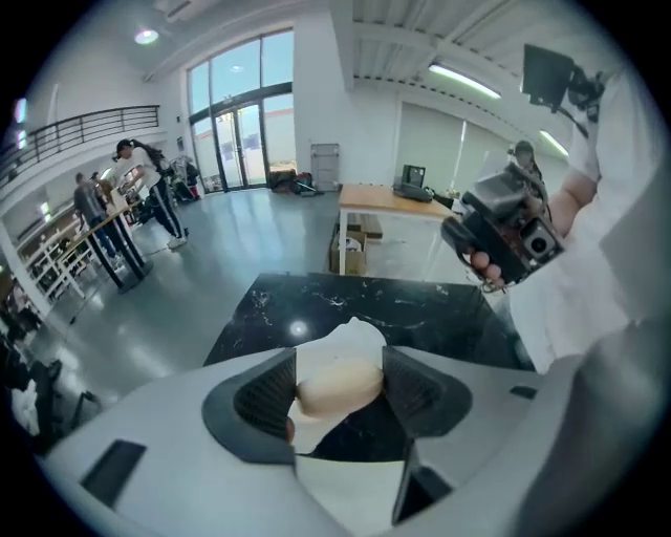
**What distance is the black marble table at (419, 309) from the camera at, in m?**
0.267

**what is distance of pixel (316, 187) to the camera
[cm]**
349.7

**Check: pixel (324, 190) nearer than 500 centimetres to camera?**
Yes.

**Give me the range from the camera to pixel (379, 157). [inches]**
117.7

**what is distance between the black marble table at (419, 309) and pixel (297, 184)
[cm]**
378.7

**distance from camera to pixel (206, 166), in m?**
3.395

